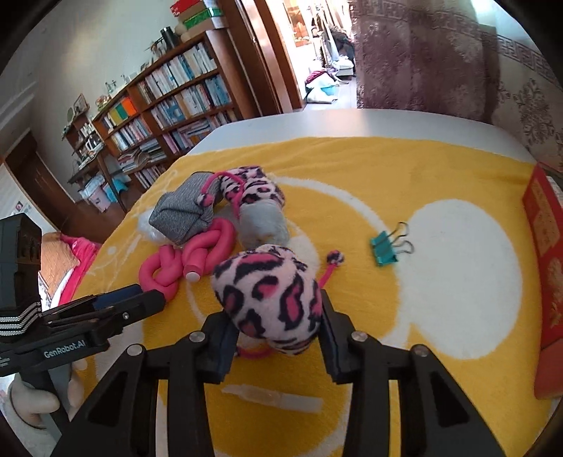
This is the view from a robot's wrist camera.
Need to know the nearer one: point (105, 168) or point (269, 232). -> Checking point (105, 168) against point (269, 232), the one with less depth is point (269, 232).
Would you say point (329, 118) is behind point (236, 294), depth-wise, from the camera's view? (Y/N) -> Y
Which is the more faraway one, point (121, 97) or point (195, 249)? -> Of point (121, 97) and point (195, 249), the camera is farther from point (121, 97).
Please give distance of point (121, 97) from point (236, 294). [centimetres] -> Measured in 3D, the distance from point (121, 97) to point (236, 294) is 203.4 cm.
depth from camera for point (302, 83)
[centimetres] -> Relative to the camera, point (302, 83) sits at a depth of 227.5 cm.
